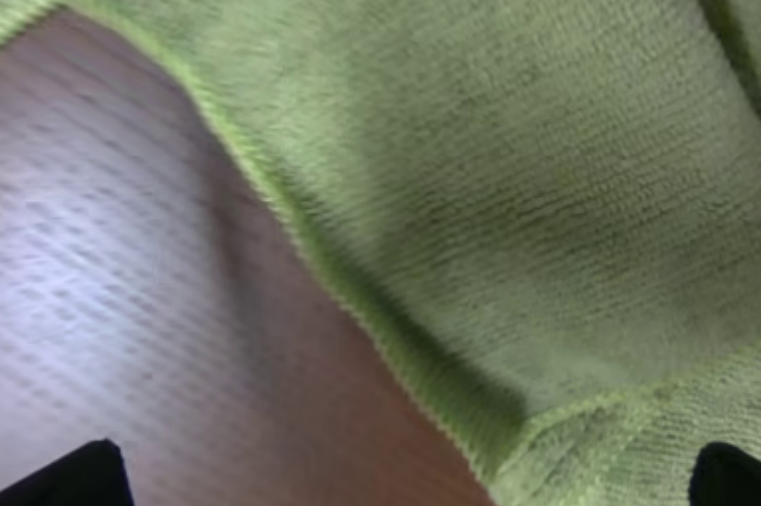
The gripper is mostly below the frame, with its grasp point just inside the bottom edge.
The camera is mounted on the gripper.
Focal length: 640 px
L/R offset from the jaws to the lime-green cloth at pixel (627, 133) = 4.8 centimetres to the right
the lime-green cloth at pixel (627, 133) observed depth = 13.4 centimetres
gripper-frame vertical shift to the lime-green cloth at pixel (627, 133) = 3.9 centimetres up
